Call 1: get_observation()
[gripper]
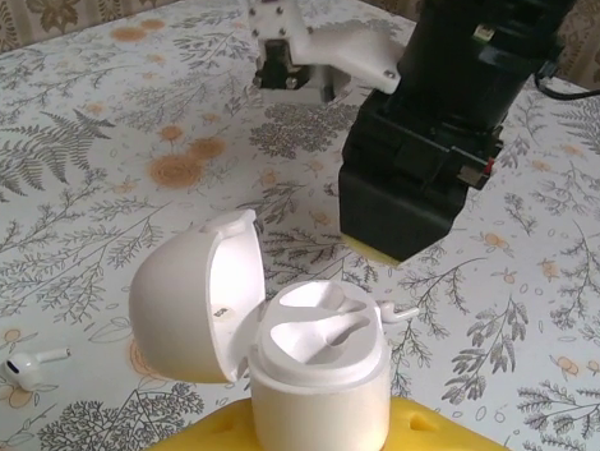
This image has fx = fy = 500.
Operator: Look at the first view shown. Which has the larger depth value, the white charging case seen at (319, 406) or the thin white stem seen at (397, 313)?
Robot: the thin white stem
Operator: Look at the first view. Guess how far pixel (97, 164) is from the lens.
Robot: about 41.7 centimetres
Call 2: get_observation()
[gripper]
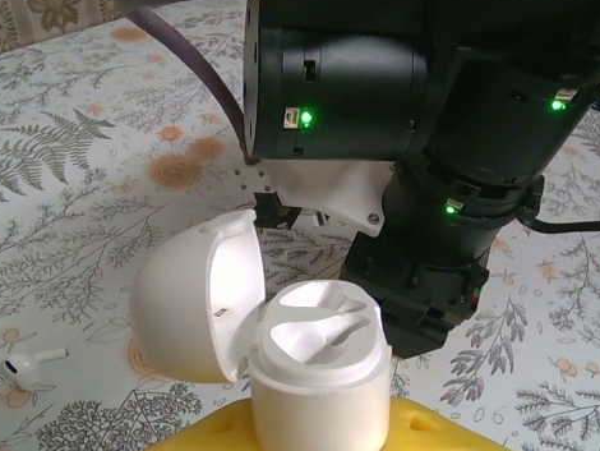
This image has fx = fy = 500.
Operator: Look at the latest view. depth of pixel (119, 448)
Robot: about 25.2 centimetres
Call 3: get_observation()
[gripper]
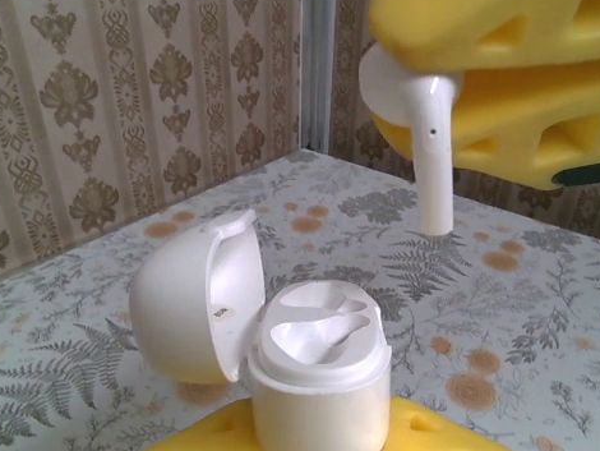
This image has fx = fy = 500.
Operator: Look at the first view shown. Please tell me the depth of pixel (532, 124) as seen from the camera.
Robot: about 54.6 centimetres
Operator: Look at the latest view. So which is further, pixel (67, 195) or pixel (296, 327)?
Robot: pixel (67, 195)
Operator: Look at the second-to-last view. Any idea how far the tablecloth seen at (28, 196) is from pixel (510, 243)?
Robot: about 38.0 centimetres
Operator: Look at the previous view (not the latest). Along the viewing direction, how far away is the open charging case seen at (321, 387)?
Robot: about 6.2 centimetres
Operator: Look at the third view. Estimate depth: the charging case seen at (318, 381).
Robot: about 6.2 centimetres
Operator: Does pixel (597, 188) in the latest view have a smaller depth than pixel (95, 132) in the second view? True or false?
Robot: false
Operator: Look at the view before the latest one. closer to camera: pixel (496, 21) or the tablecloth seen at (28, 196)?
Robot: pixel (496, 21)
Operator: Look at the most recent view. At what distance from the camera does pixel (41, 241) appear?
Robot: about 59.1 centimetres
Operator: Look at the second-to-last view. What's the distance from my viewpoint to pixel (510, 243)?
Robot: about 40.0 centimetres
